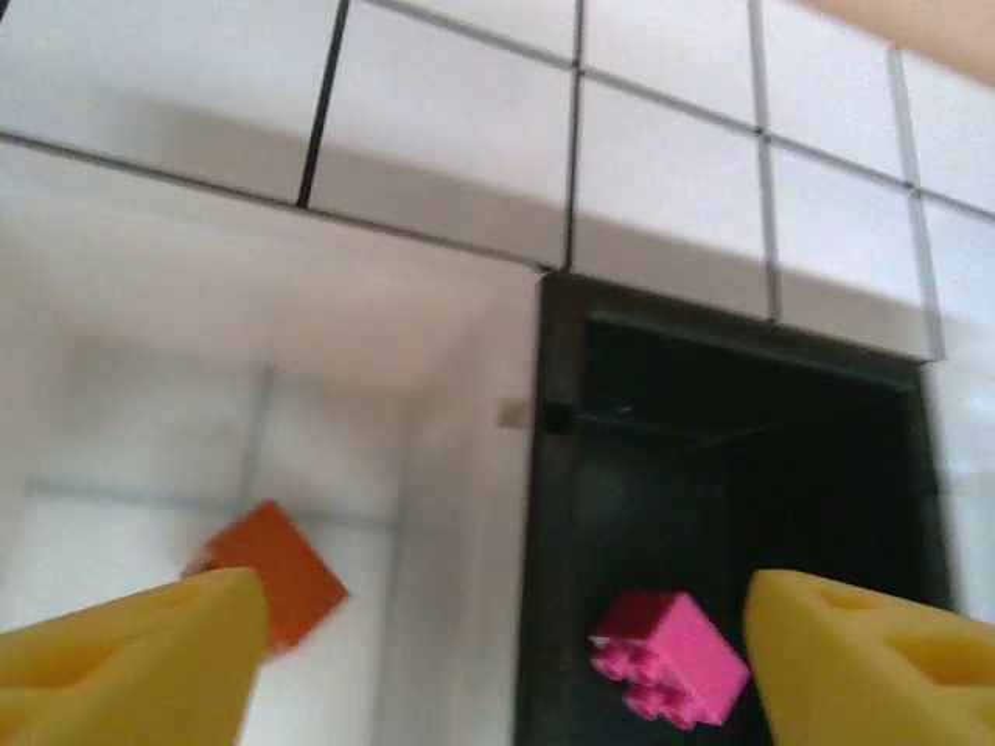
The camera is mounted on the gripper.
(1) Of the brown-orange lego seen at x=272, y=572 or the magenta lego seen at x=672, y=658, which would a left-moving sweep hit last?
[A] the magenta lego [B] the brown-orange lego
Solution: B
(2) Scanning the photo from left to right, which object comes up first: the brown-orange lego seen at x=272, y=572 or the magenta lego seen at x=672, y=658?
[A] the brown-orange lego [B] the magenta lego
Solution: A
